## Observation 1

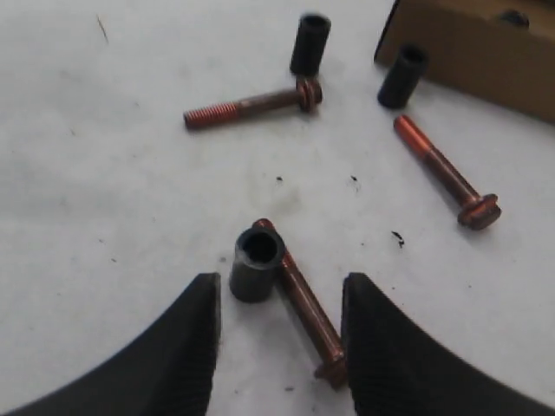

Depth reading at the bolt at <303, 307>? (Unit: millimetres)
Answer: That's 167 mm.
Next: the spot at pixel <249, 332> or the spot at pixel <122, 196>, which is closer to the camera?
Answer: The spot at pixel <249, 332> is the nearer one.
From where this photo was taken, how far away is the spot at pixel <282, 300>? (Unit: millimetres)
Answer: It's 172 mm away.
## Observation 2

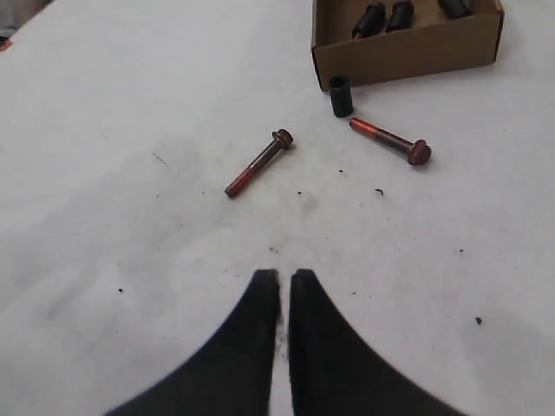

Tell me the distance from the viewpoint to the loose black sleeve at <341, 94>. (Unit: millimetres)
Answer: The camera is 356 mm from the loose black sleeve at <341, 94>.
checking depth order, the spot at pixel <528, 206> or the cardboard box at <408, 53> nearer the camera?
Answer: The spot at pixel <528, 206> sits closer.
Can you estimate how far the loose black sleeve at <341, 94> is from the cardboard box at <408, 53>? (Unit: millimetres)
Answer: They're about 72 mm apart.
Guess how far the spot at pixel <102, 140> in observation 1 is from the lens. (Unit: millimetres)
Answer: 206 mm, roughly.
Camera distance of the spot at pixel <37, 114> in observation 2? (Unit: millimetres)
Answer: Estimated at 501 mm.
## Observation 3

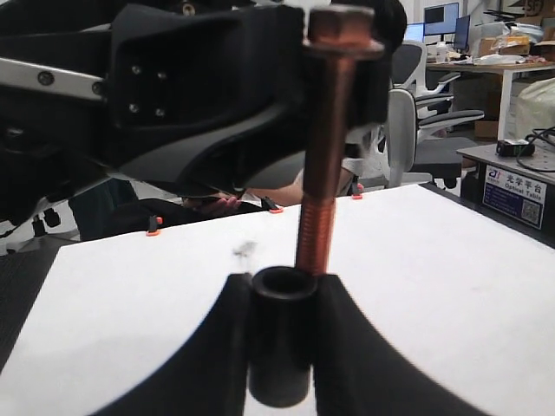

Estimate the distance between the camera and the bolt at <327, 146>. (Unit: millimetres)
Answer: 103 mm.
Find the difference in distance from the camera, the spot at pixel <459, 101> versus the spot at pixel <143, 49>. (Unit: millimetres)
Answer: The spot at pixel <459, 101> sits 3253 mm further back.
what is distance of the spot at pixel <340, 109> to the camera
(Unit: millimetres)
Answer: That's 100 mm.
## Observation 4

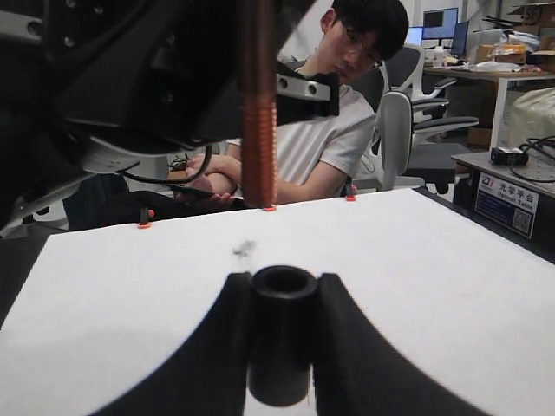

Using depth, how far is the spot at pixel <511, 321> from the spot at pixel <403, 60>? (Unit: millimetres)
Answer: roughly 2931 mm
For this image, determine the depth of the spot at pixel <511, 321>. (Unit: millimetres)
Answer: It's 405 mm away.
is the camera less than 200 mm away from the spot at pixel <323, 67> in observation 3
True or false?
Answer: True.
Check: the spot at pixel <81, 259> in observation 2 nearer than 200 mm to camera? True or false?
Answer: False.
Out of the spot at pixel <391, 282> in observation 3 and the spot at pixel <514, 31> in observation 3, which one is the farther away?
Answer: That's the spot at pixel <514, 31> in observation 3.
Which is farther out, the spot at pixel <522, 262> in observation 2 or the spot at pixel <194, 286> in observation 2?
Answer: That's the spot at pixel <194, 286> in observation 2.
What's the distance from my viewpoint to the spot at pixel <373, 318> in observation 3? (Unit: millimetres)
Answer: Close to 410 mm.
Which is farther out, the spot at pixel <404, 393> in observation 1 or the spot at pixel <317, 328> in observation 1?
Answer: the spot at pixel <317, 328> in observation 1
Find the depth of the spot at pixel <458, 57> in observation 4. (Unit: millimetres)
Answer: Estimated at 3590 mm.
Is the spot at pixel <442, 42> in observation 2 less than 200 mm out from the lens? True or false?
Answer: False.
